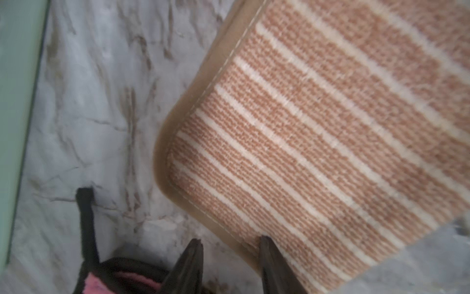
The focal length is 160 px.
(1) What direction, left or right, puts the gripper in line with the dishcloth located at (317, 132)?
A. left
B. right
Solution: B
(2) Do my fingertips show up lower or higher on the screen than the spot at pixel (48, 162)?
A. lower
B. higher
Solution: A
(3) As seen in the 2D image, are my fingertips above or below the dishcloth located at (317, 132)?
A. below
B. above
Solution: A
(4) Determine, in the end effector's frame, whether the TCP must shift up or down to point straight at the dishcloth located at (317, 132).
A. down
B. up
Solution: B
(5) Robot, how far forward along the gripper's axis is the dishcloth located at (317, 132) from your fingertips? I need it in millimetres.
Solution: 7 millimetres.
